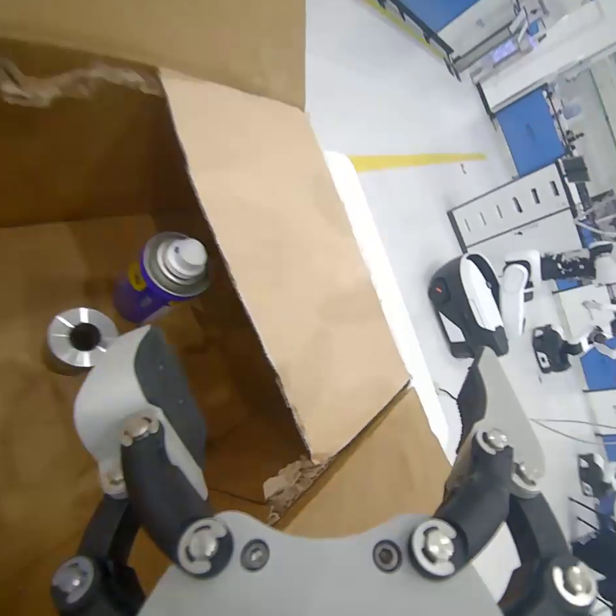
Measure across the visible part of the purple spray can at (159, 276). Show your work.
Actual span ≈ 4.0 cm
Opposite edges: (144, 246), (173, 303)
Span in the image = √((173 - 144)² + (303 - 246)²) = 64 px
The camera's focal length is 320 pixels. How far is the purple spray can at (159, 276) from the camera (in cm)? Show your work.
Distance from the camera = focal length × actual span / span in the image = 320 × 4.0 / 64 = 20.0 cm
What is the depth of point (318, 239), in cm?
21.3
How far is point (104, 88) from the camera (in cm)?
14.1
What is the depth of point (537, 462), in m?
0.080
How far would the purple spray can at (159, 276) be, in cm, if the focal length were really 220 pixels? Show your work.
Distance from the camera = focal length × actual span / span in the image = 220 × 4.0 / 64 = 13.8 cm
